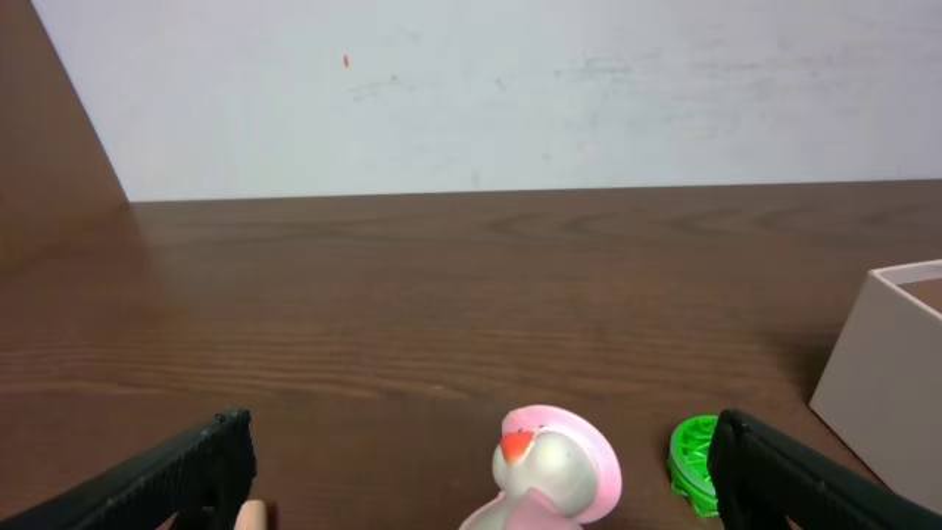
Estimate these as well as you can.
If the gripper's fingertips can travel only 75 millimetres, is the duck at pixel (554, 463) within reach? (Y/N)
N
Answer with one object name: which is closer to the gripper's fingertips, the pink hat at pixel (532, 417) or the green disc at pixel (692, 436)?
the pink hat
